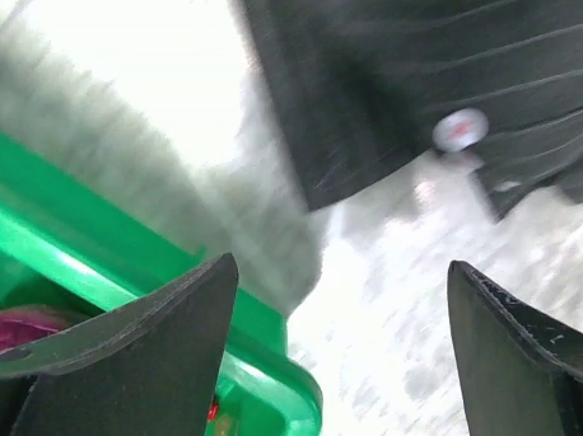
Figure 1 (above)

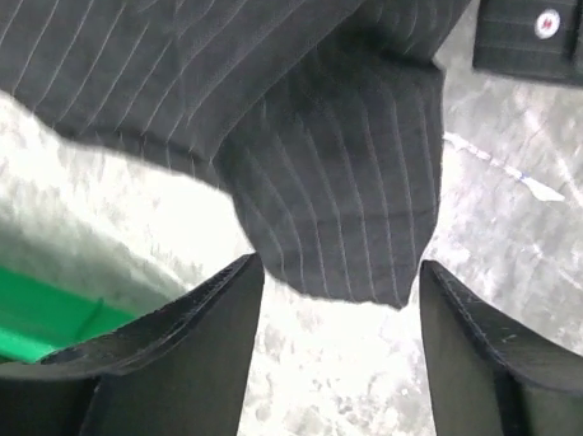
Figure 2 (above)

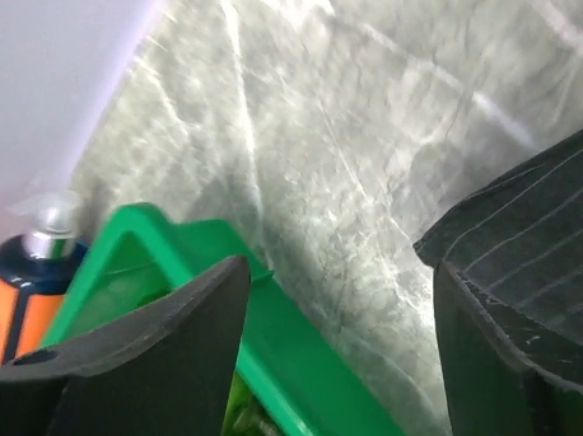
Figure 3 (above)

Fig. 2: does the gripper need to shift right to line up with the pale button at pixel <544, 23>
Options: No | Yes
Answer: Yes
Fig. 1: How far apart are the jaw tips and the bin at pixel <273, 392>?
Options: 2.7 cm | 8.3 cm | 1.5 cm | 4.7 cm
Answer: 4.7 cm
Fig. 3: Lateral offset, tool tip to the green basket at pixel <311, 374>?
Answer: Left 1.6 cm.
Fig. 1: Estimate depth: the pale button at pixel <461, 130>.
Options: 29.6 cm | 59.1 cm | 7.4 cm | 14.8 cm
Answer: 14.8 cm
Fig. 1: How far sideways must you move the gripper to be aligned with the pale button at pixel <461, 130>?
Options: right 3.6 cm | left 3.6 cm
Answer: right 3.6 cm
